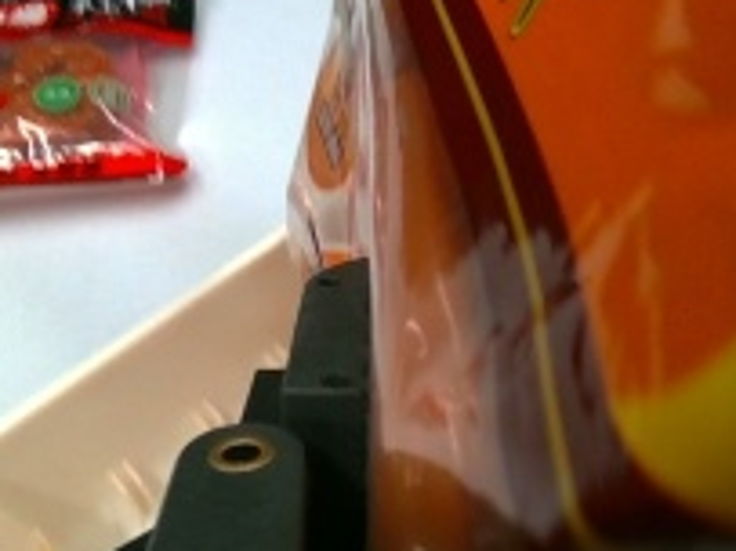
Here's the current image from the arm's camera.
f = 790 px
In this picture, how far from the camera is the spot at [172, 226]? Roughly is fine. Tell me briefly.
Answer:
Maybe 28 cm.
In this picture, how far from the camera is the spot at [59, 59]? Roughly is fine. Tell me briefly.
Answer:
Maybe 31 cm.
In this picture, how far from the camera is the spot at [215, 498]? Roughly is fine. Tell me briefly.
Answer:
Maybe 7 cm.
